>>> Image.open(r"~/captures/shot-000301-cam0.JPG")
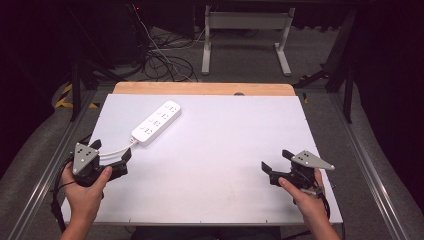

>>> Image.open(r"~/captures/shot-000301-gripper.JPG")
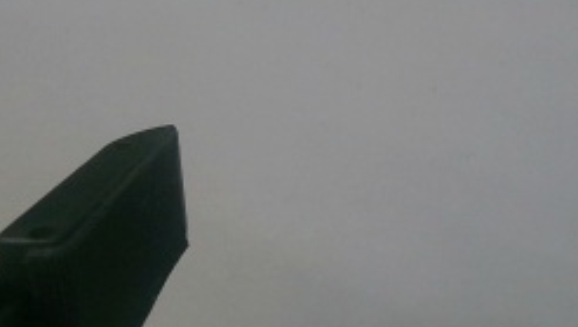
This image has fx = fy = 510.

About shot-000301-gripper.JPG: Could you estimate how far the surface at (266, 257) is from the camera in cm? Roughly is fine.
19 cm
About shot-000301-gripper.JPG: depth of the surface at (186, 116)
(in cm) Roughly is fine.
26 cm
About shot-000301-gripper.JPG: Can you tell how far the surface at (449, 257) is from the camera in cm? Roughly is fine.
18 cm
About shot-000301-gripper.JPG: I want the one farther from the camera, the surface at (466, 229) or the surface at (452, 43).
The surface at (452, 43)
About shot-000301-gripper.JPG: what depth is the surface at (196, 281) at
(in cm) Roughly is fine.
19 cm
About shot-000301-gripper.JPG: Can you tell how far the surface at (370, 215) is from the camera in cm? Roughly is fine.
20 cm
